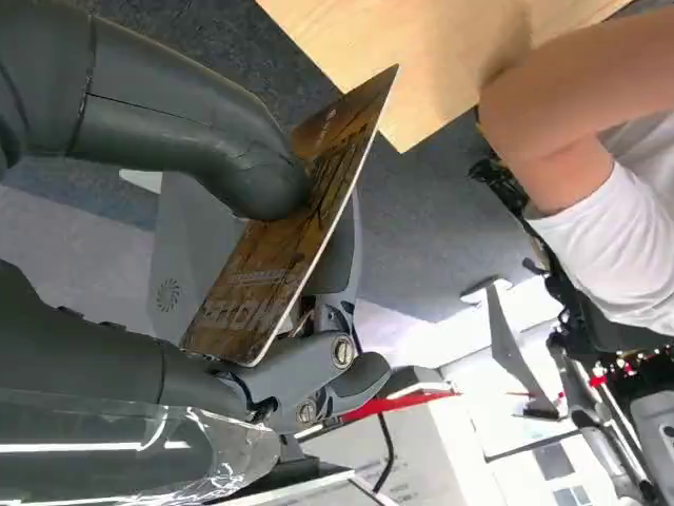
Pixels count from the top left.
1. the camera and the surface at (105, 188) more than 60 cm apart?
Yep
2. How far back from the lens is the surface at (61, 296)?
198 cm
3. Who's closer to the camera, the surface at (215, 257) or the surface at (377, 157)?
The surface at (215, 257)
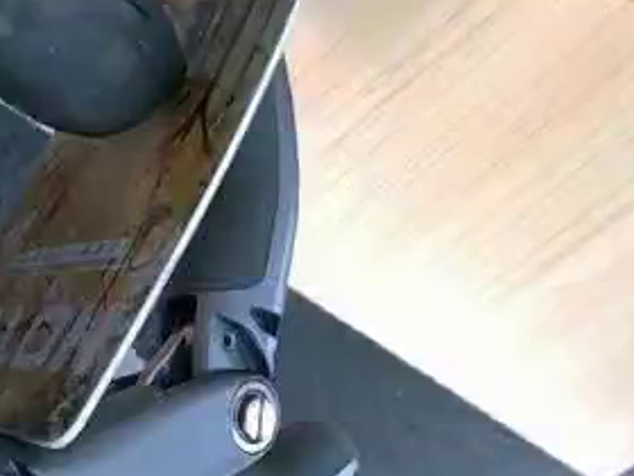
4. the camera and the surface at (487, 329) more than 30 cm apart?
Yep
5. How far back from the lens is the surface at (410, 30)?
28 cm
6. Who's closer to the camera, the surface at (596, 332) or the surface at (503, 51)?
The surface at (503, 51)
